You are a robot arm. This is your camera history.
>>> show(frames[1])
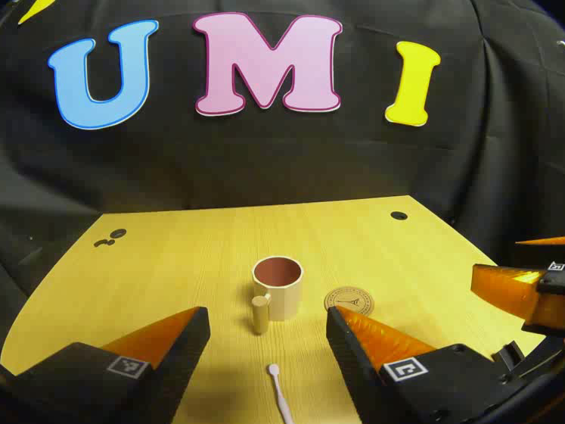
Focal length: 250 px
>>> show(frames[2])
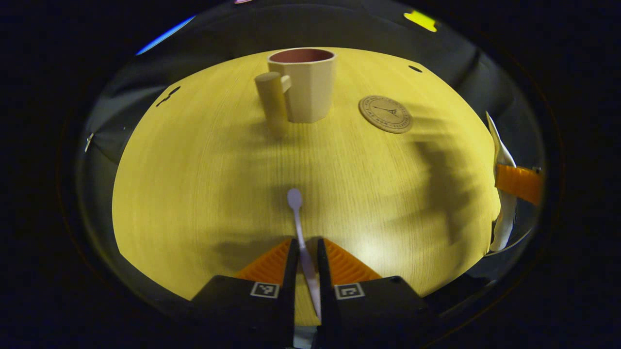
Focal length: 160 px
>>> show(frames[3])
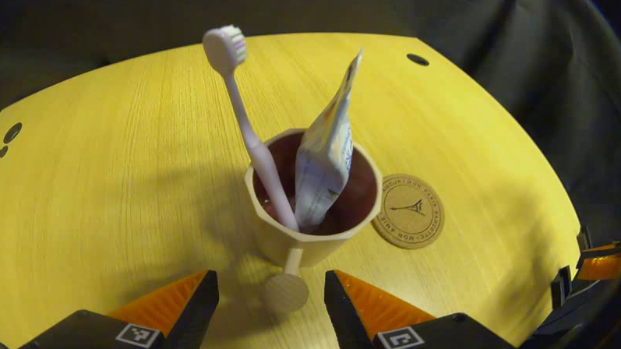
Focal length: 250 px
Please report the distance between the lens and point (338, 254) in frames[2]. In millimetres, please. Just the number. 107
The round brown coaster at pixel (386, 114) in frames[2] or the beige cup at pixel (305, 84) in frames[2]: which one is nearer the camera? beige cup
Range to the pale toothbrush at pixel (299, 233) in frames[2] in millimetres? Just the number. 145
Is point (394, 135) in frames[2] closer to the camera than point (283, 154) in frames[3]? No.
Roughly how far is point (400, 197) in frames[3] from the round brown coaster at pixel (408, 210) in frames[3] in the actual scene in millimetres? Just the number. 18
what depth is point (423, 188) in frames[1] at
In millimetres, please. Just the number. 747
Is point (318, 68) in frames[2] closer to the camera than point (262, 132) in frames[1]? Yes.
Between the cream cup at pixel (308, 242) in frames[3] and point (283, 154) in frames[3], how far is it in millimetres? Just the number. 66
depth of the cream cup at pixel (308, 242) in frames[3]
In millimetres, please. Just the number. 114
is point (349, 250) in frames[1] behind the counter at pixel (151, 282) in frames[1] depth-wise Yes.
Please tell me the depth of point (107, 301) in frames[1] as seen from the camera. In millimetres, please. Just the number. 360
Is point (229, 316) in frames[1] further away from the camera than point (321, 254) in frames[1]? No.
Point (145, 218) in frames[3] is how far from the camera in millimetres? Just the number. 190
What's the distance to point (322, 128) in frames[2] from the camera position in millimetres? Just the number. 193
